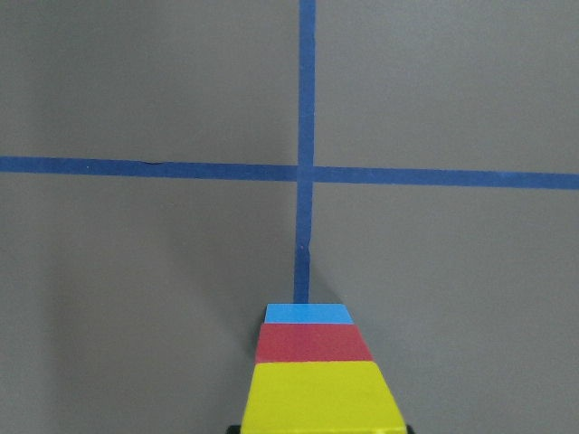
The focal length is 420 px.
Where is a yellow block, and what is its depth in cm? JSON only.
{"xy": [310, 397], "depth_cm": 15.0}
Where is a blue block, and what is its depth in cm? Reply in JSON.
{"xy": [308, 312], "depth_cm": 25.0}
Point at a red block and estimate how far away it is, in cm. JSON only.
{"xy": [284, 343], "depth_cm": 19.9}
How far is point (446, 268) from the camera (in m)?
0.270
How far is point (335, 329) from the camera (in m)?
0.218
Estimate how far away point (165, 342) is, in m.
0.275
